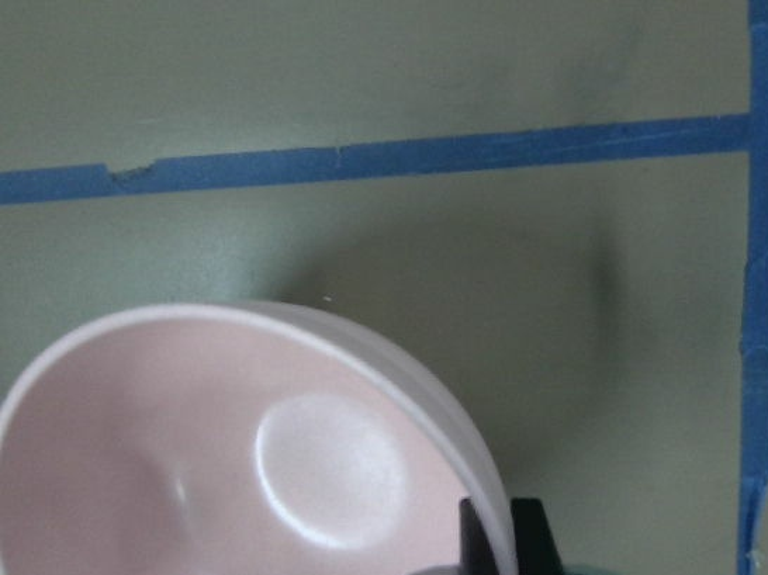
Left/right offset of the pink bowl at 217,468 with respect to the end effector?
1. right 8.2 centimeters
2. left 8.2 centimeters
2.
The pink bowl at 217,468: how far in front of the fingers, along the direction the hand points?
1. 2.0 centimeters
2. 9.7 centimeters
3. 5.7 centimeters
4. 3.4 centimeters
4.
